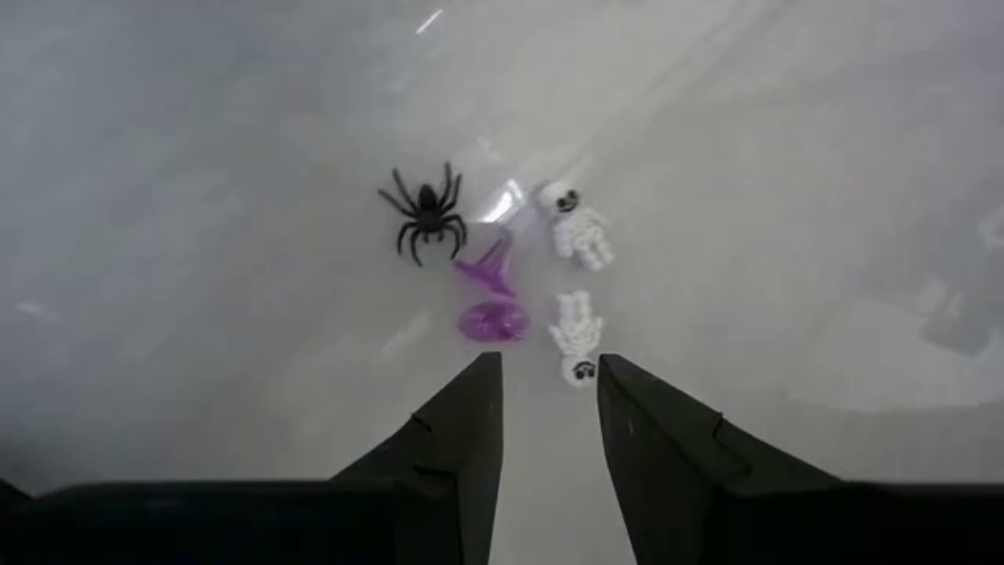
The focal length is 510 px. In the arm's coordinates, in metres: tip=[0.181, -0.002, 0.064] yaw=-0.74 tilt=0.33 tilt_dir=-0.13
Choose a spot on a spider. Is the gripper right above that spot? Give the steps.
Spider: pixel (424, 212)
Going straight down, the gripper lands at: (479, 310)
Gap right in the image: about -0.018 m
Gap up in the image: about 0.035 m
Image right, in the arm's axes = (cos(yaw), sin(yaw)) = (cos(-0.74), sin(-0.74)) = (0.738, -0.674)
Image up, in the arm's axes = (-sin(yaw), cos(yaw)) = (0.674, 0.738)
Move = gap right * image right + gap up * image up = -0.018 * (0.738, -0.674) + 0.035 * (0.674, 0.738) = (0.010, 0.038) m
Target = tip + move = (0.181, -0.002) + (0.010, 0.038) = (0.191, 0.036) m
Distance to move = sqrt(0.010^2 + 0.038^2) = 0.039 m
Lined up (within 0.02 m)? 0.039 >= 0.02, so no
